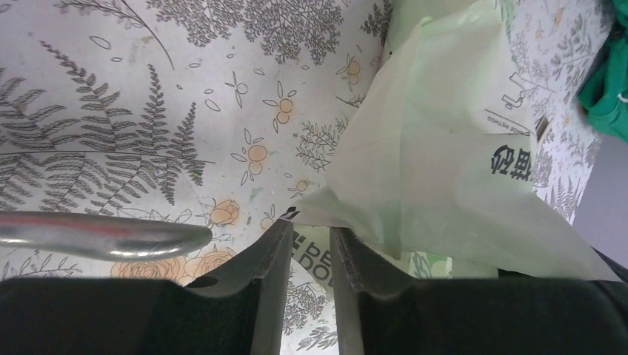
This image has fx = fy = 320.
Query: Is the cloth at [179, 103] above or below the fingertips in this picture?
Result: In the picture, the cloth at [179, 103] is above the fingertips.
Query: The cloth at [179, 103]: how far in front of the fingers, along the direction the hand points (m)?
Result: Around 0.065 metres forward.
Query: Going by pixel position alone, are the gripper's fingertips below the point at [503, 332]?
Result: No.
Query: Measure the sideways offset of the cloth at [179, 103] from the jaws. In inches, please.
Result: Best guess: 2.9 inches left.
